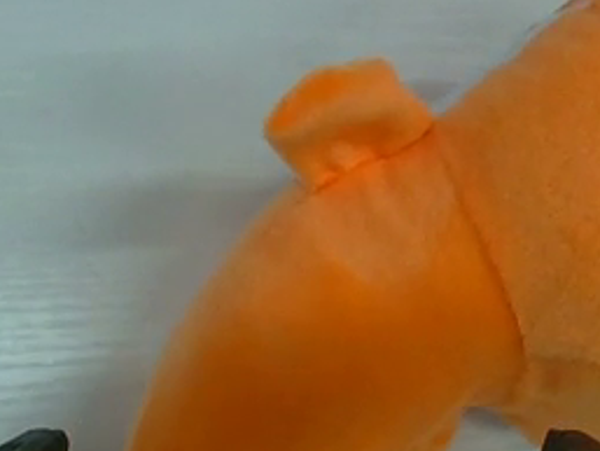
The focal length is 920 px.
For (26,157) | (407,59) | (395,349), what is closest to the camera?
(395,349)

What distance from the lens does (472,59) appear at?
0.27 m

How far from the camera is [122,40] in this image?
249 millimetres

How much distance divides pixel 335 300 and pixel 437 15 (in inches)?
5.04

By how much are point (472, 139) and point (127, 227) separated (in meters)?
0.10

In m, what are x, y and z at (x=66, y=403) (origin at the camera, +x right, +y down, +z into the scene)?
(-0.059, 0.045, 0.229)

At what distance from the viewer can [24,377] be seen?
227 mm

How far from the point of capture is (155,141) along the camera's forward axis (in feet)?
0.81

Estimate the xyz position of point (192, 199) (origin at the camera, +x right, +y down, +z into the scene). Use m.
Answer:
(-0.028, -0.006, 0.246)

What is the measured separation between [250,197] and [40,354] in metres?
0.07

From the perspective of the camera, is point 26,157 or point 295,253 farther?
point 26,157

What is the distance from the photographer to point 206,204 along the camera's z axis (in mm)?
247

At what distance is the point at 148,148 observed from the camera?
0.806ft

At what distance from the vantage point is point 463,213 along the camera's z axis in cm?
17.5

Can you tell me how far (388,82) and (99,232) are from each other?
0.09 m

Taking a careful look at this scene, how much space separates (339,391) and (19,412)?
3.63 inches

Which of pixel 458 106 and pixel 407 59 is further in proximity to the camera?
pixel 407 59

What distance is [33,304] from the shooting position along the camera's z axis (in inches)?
9.11

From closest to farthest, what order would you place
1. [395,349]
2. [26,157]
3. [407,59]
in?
1. [395,349]
2. [26,157]
3. [407,59]

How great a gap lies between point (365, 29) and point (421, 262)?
112mm

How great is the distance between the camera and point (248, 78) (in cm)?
25.6

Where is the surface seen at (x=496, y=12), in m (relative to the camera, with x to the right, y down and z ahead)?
(0.058, -0.062, 0.278)
